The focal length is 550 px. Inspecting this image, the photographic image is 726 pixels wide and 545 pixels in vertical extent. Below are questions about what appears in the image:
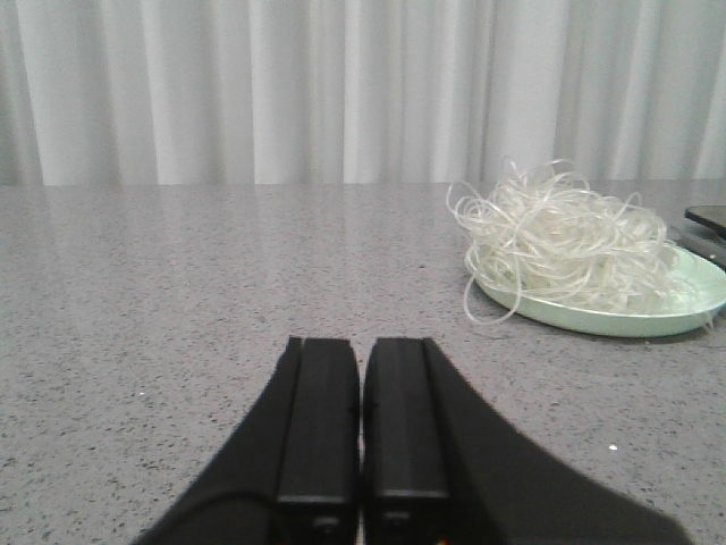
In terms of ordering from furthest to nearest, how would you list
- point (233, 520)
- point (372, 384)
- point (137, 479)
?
point (137, 479) → point (372, 384) → point (233, 520)

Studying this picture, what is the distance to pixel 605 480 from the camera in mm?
238

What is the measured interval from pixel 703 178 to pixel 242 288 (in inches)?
28.96

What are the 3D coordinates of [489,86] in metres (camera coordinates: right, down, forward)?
(0.178, -0.228, 0.793)

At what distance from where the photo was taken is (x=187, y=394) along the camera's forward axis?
11.66 inches

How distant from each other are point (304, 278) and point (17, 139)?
1.864 ft

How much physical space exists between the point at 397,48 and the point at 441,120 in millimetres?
115

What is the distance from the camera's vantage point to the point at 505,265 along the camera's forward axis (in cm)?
37.2

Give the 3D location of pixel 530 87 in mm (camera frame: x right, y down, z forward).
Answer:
(231, -221, 776)

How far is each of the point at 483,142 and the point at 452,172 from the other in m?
0.069

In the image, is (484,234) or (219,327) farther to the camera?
(484,234)

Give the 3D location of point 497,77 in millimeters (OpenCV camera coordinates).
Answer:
(188, -239, 787)

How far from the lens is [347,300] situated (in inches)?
16.12

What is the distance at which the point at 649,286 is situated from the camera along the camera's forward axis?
0.359 metres

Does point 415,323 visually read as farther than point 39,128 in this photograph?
No

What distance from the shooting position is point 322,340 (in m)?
0.109

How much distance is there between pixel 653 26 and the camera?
764 mm

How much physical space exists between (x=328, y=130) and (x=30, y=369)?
1.771 feet

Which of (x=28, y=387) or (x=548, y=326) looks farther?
(x=548, y=326)

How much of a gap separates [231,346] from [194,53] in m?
0.527

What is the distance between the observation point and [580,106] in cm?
80.4

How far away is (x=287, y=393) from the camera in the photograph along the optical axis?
92 millimetres

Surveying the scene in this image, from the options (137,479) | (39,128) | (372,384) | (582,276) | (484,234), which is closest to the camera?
(372,384)
